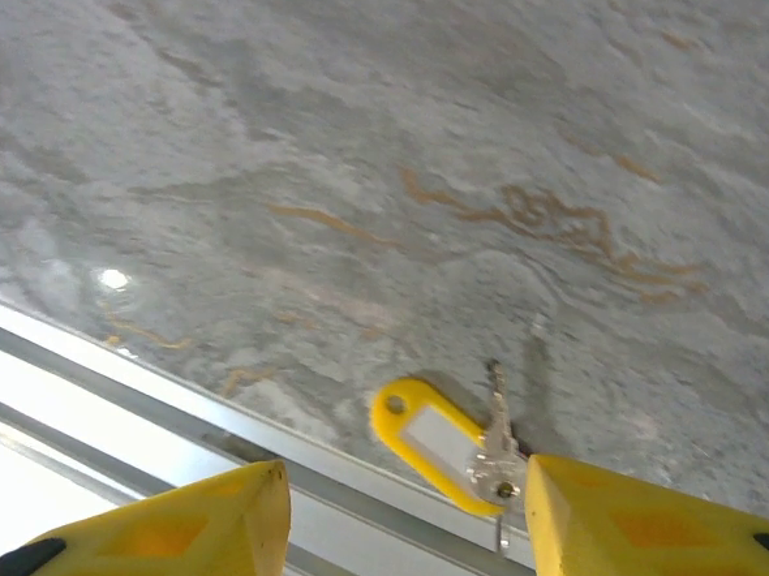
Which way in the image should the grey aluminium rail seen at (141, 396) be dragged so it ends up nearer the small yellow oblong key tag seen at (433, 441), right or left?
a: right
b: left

a

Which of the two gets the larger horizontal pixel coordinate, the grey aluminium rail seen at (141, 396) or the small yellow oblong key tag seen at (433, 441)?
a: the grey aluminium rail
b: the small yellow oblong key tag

b

